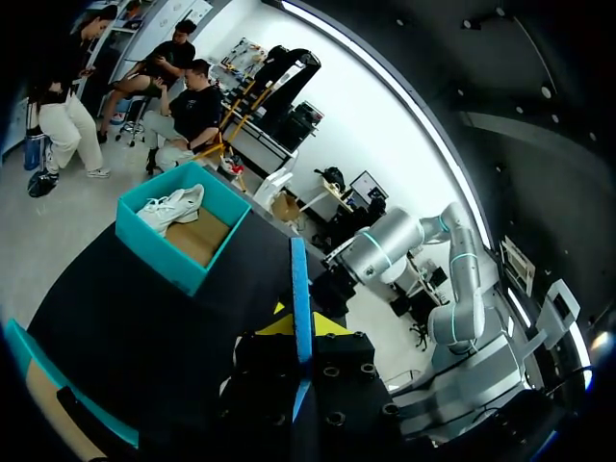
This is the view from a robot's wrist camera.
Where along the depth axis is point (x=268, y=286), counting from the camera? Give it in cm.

71.9 cm

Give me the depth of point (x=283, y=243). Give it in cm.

98.5 cm

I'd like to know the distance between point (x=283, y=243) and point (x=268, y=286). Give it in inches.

12.1 in

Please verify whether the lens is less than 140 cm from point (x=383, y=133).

no

